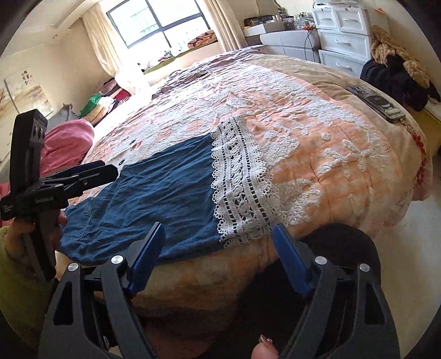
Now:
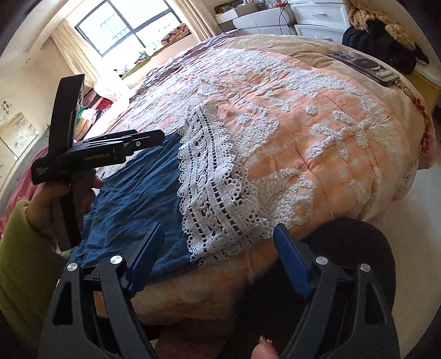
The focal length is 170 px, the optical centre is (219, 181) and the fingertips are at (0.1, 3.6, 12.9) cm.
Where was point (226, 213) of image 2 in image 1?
[258, 202]
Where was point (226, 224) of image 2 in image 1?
[256, 211]
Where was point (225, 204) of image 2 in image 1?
[258, 196]
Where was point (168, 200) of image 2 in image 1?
[199, 191]
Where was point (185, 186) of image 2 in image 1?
[219, 181]
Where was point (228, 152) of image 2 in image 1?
[260, 158]
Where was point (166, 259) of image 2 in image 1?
[194, 239]
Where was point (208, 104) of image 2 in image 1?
[241, 117]
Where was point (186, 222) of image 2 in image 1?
[218, 209]
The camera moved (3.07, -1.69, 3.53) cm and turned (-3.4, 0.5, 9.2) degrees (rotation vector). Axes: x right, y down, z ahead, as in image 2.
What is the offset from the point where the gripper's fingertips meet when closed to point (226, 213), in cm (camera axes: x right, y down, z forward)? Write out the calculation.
Same point in image 1: (258, 202)
Lens distortion: small
With the camera's turn undone = (258, 202) rotated by (3.4, -0.5, -9.2) degrees = (258, 186)
Parallax in x = 258 - 226 = 32 px
Pixels from centre = 258 - 219 = 39 px
Depth = (focal length · move right - pixels from centre · move ahead) / parallax = (170 · 3.07 - 39 · 3.53) / 32 = (521.9 - 137.67) / 32 = 384.23 / 32 = 12.0 cm
Right of the camera = (x - centre x) · depth / focal length = (226 - 219) · 12.0 / 170 = 0.5 cm
Down from the camera = (y - centre y) · depth / focal length = (213 - 181) · 12.0 / 170 = 2.3 cm
Offset = (right, down, depth) - fingertips = (0.5, 2.3, 12.0) - (0.1, 3.6, 12.9) = (0.4, -1.3, -0.9) cm
Between the fingers? maybe
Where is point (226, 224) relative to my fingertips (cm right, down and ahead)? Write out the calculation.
Same point in image 1: (256, 211)
Lens distortion: small
With the camera's turn undone = (256, 211) rotated by (3.4, -0.5, -9.2) degrees = (258, 195)
Parallax in x = 258 - 226 = 32 px
Pixels from centre = 258 - 219 = 39 px
Depth = (focal length · move right - pixels from centre · move ahead) / parallax = (170 · 3.07 - 39 · 3.53) / 32 = (521.9 - 137.67) / 32 = 384.23 / 32 = 12.0 cm
Right of the camera = (x - centre x) · depth / focal length = (226 - 219) · 12.0 / 170 = 0.5 cm
Down from the camera = (y - centre y) · depth / focal length = (224 - 181) · 12.0 / 170 = 3.0 cm
Offset = (right, down, depth) - fingertips = (0.5, 3.0, 12.0) - (0.1, 3.6, 12.9) = (0.4, -0.6, -0.9) cm
Between the fingers? yes
